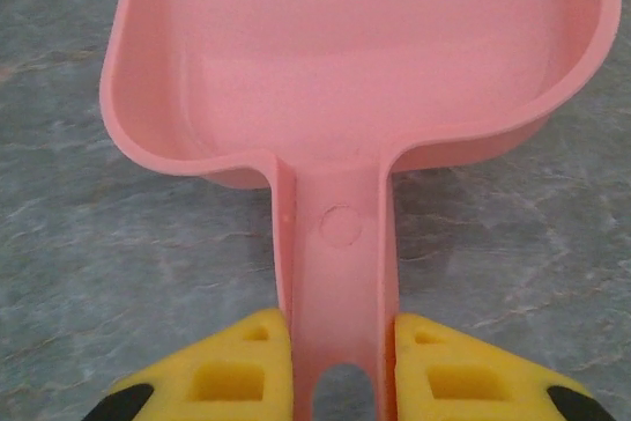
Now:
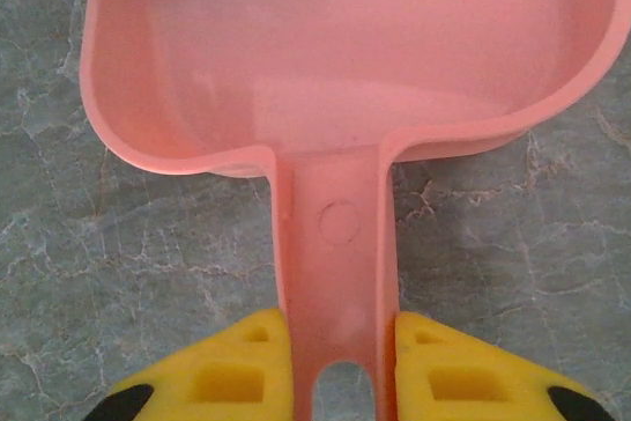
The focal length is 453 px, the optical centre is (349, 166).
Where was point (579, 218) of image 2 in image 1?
[425, 210]
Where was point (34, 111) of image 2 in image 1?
[62, 135]
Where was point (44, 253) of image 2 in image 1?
[41, 230]
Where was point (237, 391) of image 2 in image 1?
on the gripper
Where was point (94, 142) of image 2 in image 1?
[103, 155]
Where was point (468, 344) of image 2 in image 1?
on the gripper
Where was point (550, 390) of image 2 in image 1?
on the gripper
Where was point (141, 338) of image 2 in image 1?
[104, 293]
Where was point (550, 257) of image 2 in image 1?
[407, 234]
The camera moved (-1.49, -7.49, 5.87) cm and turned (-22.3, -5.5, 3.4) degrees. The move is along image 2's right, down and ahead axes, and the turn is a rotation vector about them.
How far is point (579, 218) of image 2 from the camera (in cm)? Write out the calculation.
In image 1: (425, 210)
Lens distortion: small
Corrected for the turn = (425, 210) rotated by (22.3, 5.5, -3.4) degrees = (472, 22)
Disparity in y = 22 − 218 = -196 px
Pixels from centre = 22 − 166 = -144 px
Depth = (focal length × move down − pixels from centre × move ahead) / disparity = (453 × (-7.49) − (-144) × 5.87) / (-196) = (-3392.97 − (-845.28)) / (-196) = -2547.69 / (-196) = 13.0 cm
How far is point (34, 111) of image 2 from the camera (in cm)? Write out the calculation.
In image 1: (62, 135)
Lens distortion: small
Corrected for the turn = (62, 135) rotated by (22.3, 5.5, -3.4) degrees = (89, -32)
Disparity in y = -32 − 111 = -143 px
Pixels from centre = -32 − 166 = -198 px
Depth = (focal length × move down − pixels from centre × move ahead) / disparity = (453 × (-7.49) − (-198) × 5.87) / (-143) = (-3392.97 − (-1162.26)) / (-143) = -2230.71 / (-143) = 15.6 cm
